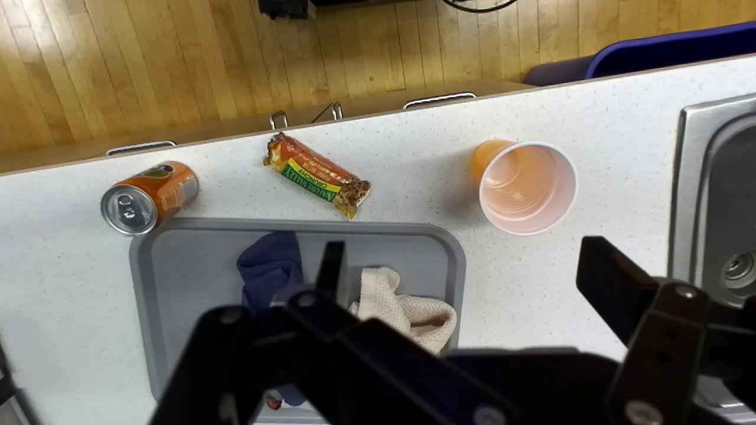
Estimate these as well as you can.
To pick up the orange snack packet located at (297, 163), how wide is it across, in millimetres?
Just about 42 mm.
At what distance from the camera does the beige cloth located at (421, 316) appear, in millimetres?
I'd say 558 mm.
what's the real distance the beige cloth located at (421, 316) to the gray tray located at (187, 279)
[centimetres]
Estimated: 30.2 cm.
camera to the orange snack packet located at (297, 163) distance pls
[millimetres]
Maybe 488 mm.
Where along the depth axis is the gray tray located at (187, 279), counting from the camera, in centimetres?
Its depth is about 55.1 cm.
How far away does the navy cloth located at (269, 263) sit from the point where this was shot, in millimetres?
Close to 530 mm.
